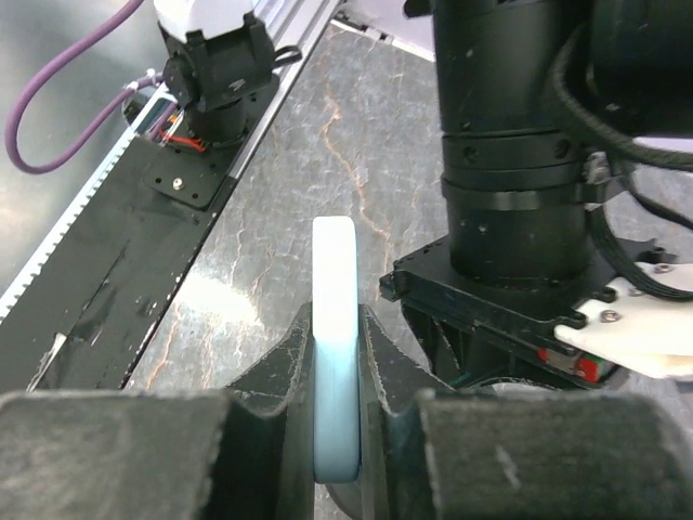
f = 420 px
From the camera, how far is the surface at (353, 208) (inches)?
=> About 18.5 inches
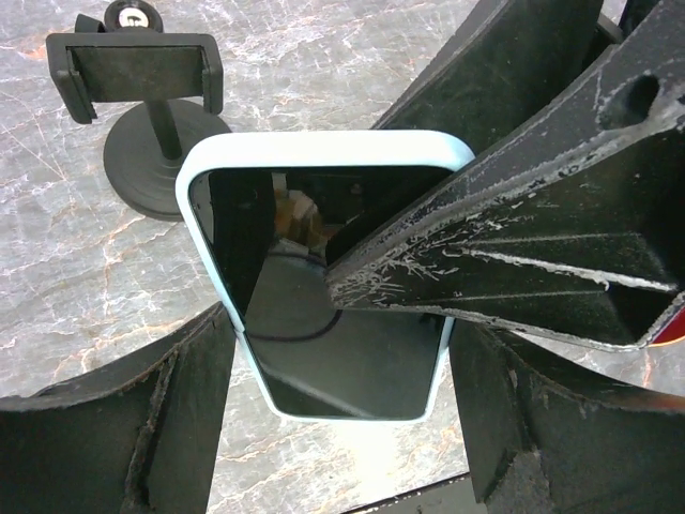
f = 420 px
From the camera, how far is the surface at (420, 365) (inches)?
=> About 5.9 inches
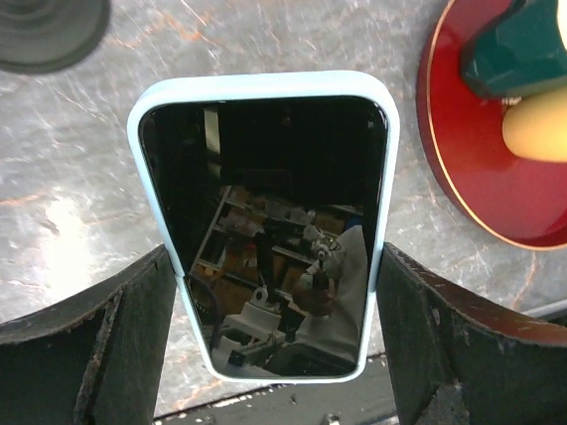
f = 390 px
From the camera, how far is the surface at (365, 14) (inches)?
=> About 14.1 inches
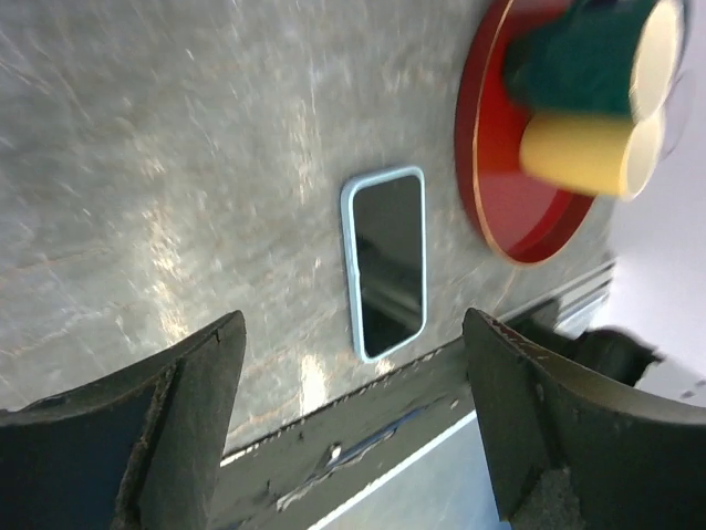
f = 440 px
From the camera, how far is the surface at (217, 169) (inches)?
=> About 9.5 inches
